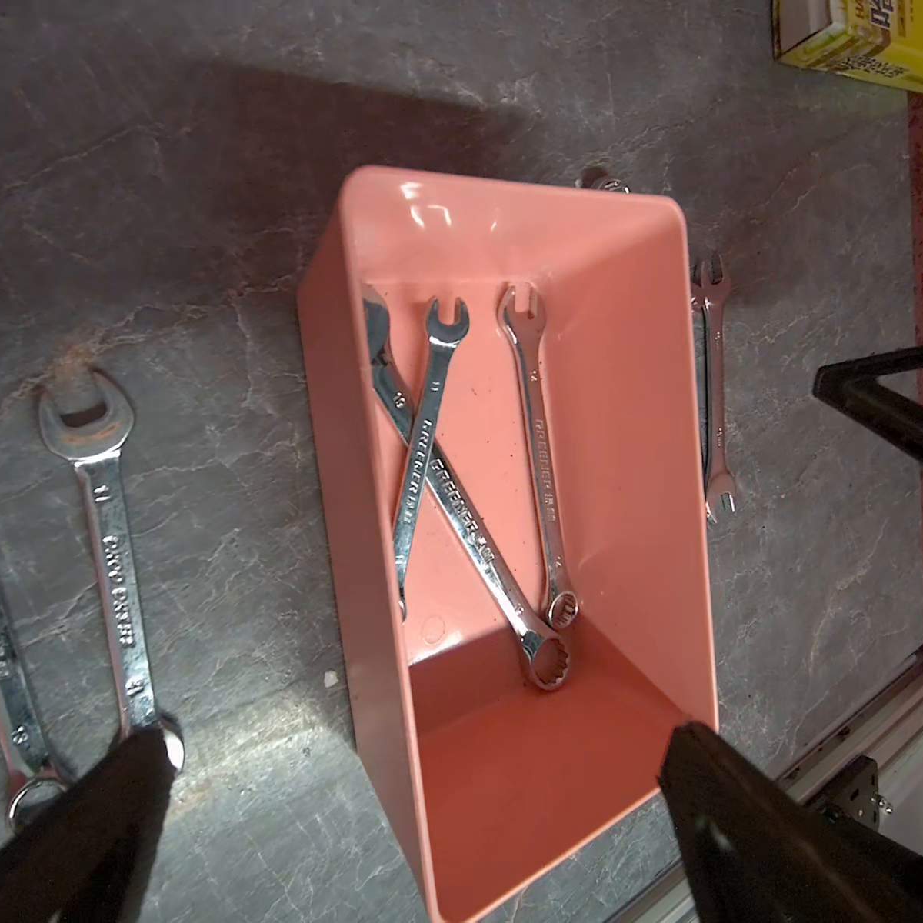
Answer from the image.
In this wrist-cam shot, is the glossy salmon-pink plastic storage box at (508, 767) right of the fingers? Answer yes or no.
yes

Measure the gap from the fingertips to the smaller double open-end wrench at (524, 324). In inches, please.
approx 8.8 in

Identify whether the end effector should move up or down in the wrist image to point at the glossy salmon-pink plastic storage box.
That's a move down.

